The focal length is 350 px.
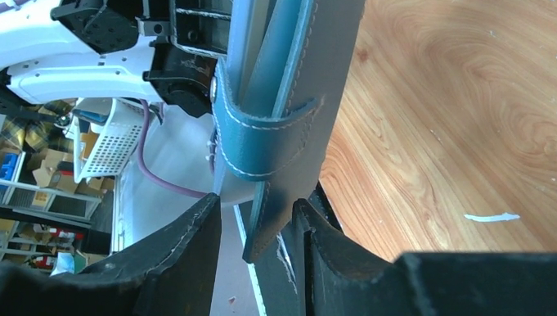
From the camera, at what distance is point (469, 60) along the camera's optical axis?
0.285m

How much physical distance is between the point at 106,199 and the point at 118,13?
161.23 inches

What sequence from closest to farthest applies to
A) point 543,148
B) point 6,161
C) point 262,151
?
point 262,151
point 543,148
point 6,161

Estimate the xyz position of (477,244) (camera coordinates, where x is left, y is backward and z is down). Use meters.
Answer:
(-0.137, -0.244, 0.060)

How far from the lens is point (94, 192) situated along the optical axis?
12.727ft

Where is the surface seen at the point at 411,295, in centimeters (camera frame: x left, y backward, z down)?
(-1.3, -3.4, 1.3)

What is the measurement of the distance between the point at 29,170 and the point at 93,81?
4143mm

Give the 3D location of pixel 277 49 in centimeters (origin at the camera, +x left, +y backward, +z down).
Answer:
(0.0, -11.7, -3.6)

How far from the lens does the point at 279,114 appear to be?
0.118 m

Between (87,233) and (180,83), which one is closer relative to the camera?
(180,83)

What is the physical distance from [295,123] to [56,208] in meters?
4.646

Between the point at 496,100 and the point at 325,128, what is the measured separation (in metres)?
0.190

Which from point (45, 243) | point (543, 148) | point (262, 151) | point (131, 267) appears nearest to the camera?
point (131, 267)

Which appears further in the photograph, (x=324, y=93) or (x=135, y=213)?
(x=135, y=213)

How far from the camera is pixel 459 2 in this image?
1.008 ft

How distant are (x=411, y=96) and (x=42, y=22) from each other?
0.353 m

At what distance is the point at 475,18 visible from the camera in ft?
0.957

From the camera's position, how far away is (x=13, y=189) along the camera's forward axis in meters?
3.697

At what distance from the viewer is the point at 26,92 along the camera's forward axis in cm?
43.7

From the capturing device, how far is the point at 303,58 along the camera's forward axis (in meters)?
0.112

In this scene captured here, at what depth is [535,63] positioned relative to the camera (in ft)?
0.814

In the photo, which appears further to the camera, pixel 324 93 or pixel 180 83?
pixel 180 83

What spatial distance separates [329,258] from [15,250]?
533.3 cm
